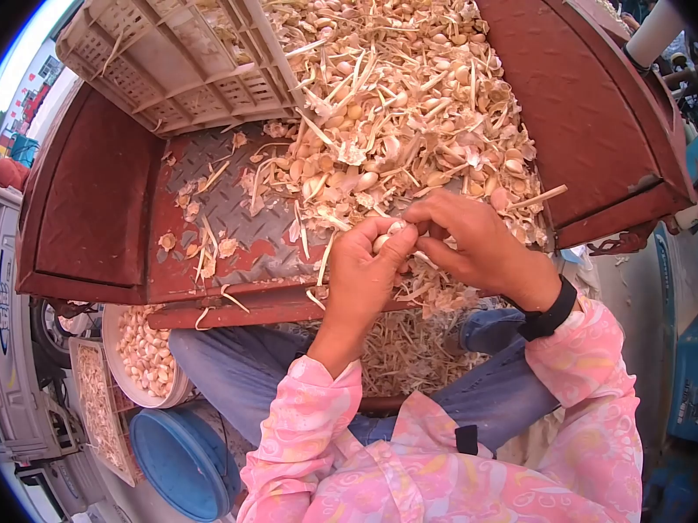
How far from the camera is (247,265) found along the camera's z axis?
0.33 meters

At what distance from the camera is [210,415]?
492 mm

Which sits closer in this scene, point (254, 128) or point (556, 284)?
point (556, 284)

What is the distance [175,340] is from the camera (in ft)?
1.12

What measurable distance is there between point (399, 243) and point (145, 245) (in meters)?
0.39

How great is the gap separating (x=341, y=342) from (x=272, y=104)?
29.8 centimetres

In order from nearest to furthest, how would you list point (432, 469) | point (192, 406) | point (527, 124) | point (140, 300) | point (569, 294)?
point (569, 294) < point (432, 469) < point (527, 124) < point (140, 300) < point (192, 406)

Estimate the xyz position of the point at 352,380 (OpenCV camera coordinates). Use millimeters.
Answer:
(3, 113, 237)

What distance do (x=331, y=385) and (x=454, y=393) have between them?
23.1cm

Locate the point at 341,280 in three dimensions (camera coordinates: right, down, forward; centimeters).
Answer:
(-0.6, 1.6, 22.0)

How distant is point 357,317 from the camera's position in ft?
0.70

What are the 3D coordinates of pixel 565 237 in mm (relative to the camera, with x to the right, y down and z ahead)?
(259, -31, 244)

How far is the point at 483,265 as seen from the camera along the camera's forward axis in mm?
200

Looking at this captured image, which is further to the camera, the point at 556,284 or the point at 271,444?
the point at 271,444

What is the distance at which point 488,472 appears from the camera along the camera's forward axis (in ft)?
0.54

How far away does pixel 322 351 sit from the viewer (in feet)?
0.72

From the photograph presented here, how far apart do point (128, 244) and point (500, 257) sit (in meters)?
0.47

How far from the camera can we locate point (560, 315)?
183mm

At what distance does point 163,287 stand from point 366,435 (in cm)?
36.7

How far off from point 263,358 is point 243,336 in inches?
2.01

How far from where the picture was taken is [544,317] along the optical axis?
7.56 inches

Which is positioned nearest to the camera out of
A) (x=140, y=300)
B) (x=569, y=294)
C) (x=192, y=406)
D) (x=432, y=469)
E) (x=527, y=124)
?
(x=569, y=294)

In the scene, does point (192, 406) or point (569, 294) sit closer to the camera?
point (569, 294)
